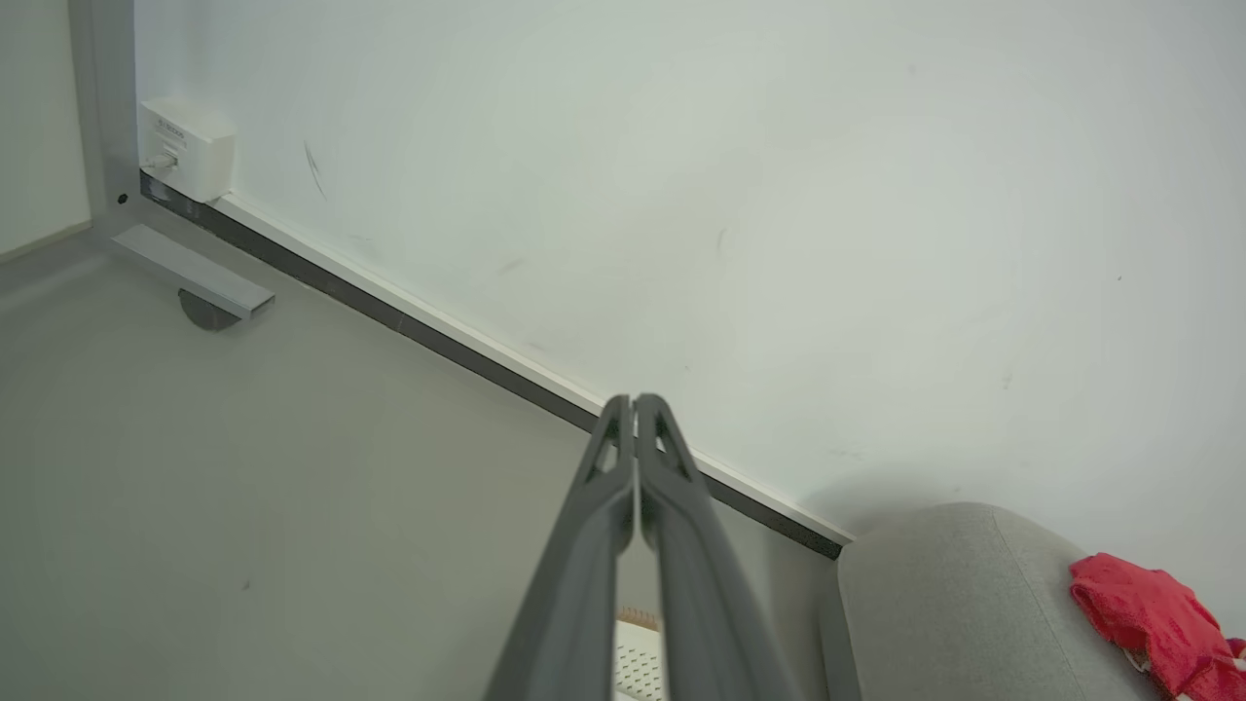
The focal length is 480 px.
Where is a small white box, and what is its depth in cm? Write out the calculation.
Position in the image: (186, 149)
Opposite edges: (183, 194), (188, 101)
Size in pixels = sqrt((188 - 183)^2 + (194 - 101)^2) = 93 px
Physical size ≈ 11.1 cm
Depth = focal length * physical size / size in pixels = 480 * 11.1 / 93 = 57.3 cm
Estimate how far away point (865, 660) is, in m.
0.579
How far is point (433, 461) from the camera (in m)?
0.602
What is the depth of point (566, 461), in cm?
71.4
